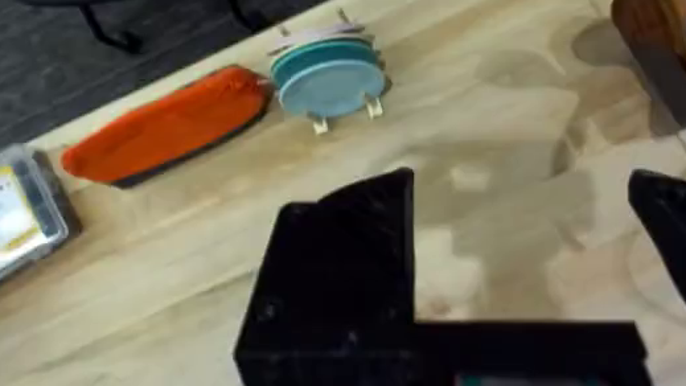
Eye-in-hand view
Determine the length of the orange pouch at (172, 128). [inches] 9 inches
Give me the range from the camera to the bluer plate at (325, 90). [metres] 0.51 metres
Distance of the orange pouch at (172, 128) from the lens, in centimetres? 53 centimetres
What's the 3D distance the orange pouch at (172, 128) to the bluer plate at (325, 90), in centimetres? 18 centimetres
